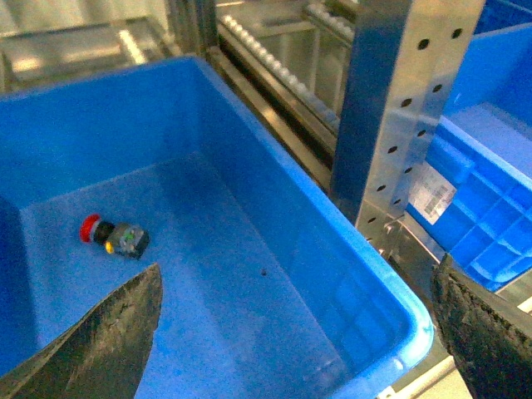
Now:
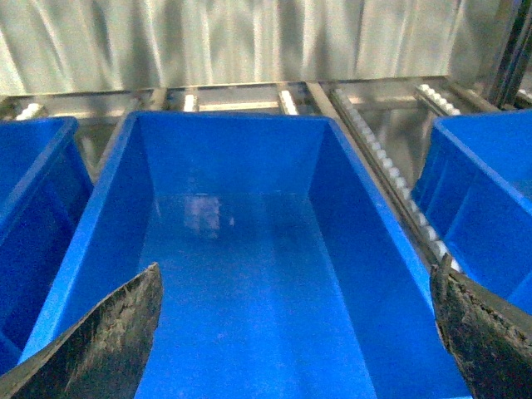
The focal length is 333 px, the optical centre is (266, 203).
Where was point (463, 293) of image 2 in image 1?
on the gripper
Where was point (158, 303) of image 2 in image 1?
on the gripper
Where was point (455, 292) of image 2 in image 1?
on the gripper
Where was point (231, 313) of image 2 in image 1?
hidden
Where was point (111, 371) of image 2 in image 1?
on the gripper
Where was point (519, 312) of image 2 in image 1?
on the gripper
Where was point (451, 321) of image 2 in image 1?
on the gripper
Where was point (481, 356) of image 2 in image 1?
on the gripper
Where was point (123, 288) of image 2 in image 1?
on the gripper
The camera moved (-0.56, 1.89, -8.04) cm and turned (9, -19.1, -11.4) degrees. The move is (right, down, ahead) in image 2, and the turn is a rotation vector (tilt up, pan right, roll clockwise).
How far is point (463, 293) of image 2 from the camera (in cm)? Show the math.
Same point in image 1: it moves with the camera, so can't triangulate
Depth ~ 8.2 cm
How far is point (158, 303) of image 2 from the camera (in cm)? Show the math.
Same point in image 1: it moves with the camera, so can't triangulate
Depth ~ 10.0 cm
